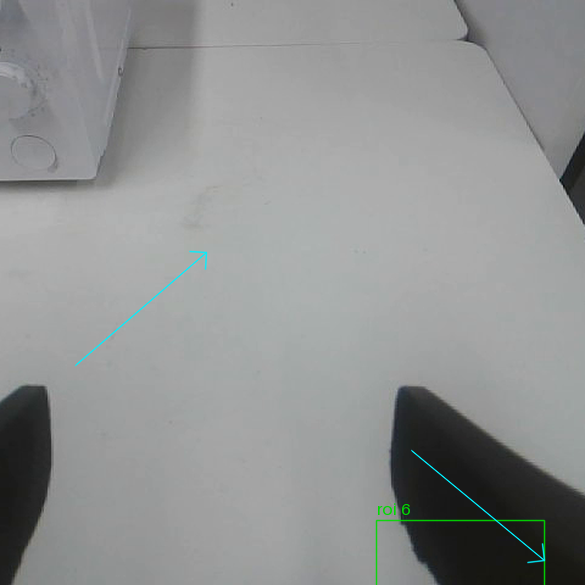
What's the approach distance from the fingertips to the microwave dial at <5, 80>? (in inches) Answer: 13.8 inches.
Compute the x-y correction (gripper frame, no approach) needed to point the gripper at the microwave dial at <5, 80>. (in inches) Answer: Jog 5.7 inches to the left and 1.7 inches up.
